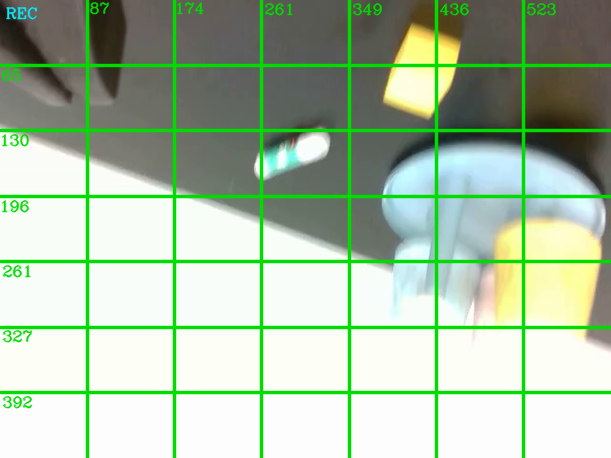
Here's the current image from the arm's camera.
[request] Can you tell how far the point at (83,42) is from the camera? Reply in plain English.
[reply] From where the picture was taken, the point at (83,42) is about 8.8 centimetres away.
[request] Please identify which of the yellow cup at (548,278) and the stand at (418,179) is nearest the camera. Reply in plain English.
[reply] Of the stand at (418,179) and the yellow cup at (548,278), the one nearer the lens is the yellow cup.
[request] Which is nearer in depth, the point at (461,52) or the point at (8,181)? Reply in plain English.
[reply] The point at (461,52) and the point at (8,181) differ in depth, and the closer of them is the point at (461,52).
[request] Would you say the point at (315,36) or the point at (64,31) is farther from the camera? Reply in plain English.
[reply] Of the point at (315,36) and the point at (64,31), the camera is farther from the point at (315,36).
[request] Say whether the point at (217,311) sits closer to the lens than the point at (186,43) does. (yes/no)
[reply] no
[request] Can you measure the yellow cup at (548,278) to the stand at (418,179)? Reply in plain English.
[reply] The distance from the yellow cup at (548,278) to the stand at (418,179) is 13.3 centimetres.
